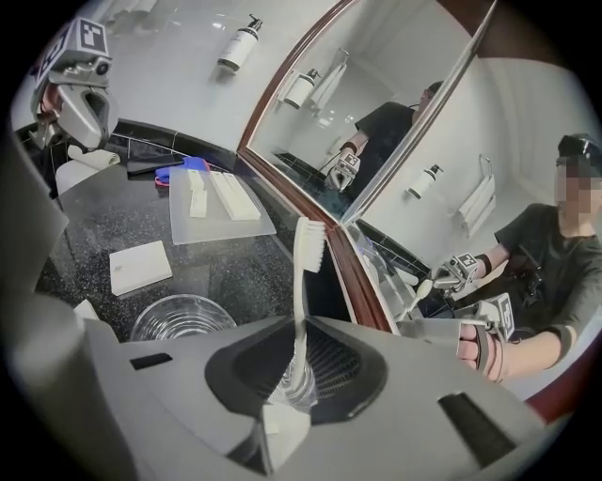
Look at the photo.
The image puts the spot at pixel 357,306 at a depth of 148 mm.
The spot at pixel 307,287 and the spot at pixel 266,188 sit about 250 mm from each other.
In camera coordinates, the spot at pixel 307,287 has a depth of 264 mm.
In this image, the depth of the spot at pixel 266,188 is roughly 329 mm.
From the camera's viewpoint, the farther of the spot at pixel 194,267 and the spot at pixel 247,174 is the spot at pixel 247,174.
